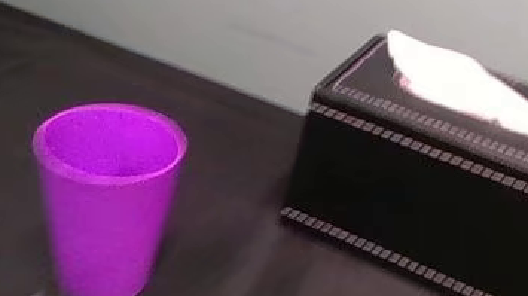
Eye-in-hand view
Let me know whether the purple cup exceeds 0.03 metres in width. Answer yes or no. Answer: yes
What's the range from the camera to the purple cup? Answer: 0.238 metres, roughly.
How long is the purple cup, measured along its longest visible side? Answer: My estimate is 0.095 metres.
